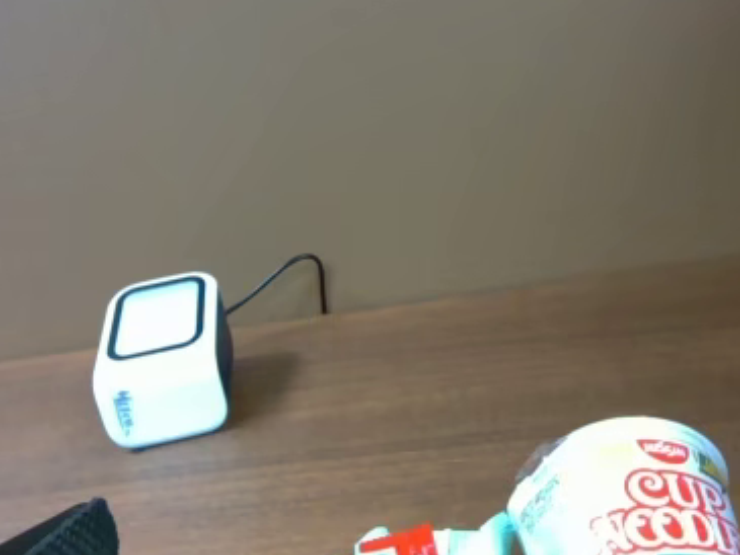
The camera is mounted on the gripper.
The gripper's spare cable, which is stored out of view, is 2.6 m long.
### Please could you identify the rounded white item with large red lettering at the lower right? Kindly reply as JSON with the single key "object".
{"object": "cup of instant noodles"}

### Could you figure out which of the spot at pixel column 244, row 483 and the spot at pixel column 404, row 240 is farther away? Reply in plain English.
The spot at pixel column 404, row 240 is further.

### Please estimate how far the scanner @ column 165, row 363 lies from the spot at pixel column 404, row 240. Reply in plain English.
I'd say 24.8cm.

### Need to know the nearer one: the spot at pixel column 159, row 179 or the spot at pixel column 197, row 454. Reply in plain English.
the spot at pixel column 197, row 454

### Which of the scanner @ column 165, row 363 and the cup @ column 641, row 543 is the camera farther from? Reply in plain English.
The scanner is further.

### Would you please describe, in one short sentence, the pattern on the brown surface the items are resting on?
It has a streaky wood-grain pattern.

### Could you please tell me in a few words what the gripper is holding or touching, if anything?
Nothing that can be seen

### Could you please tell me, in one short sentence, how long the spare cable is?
The spare cable is 2.6 m long.

